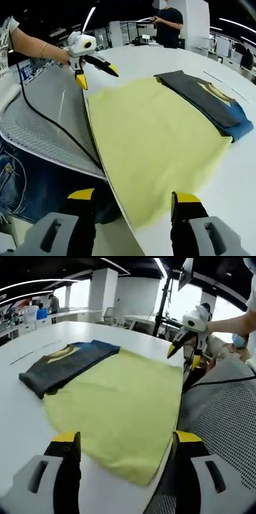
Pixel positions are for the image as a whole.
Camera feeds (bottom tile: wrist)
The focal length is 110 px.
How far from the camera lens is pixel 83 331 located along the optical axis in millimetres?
604

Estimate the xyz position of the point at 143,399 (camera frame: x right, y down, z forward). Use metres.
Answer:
(0.032, 0.029, 0.233)

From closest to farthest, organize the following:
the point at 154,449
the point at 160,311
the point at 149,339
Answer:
the point at 154,449
the point at 149,339
the point at 160,311

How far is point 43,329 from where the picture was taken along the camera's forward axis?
67.7cm

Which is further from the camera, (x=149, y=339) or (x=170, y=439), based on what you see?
(x=149, y=339)

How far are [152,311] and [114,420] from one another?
16.271 ft

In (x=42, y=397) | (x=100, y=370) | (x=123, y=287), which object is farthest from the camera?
(x=123, y=287)

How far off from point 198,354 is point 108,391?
0.30 meters

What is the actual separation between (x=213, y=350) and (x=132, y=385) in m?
1.76

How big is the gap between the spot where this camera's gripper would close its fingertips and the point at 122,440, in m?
0.05

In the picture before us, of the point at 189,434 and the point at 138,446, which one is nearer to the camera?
the point at 189,434

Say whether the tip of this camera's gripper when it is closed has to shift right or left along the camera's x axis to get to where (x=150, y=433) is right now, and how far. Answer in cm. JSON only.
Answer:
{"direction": "right", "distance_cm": 4.3}

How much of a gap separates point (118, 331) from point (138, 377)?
497mm

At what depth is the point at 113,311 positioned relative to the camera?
2929 millimetres

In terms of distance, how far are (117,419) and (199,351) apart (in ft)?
1.04

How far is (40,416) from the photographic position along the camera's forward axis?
0.16 metres

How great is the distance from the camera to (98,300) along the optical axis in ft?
10.83

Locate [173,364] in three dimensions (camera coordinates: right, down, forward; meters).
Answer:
(0.172, -0.084, 0.401)

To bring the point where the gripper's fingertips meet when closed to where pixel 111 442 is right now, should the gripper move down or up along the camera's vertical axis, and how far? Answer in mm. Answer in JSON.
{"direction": "down", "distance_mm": 34}

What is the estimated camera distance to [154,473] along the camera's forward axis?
0.395 feet

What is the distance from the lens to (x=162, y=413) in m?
0.21

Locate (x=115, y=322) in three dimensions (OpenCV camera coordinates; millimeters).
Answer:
(-374, -1845, 2927)

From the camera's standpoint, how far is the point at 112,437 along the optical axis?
0.16 metres

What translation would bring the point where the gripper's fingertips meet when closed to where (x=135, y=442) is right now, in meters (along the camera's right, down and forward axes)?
(0.017, 0.037, 0.034)

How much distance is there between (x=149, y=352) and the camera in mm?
453

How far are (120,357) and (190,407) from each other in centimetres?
25.7

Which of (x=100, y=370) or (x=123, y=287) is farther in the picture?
(x=123, y=287)
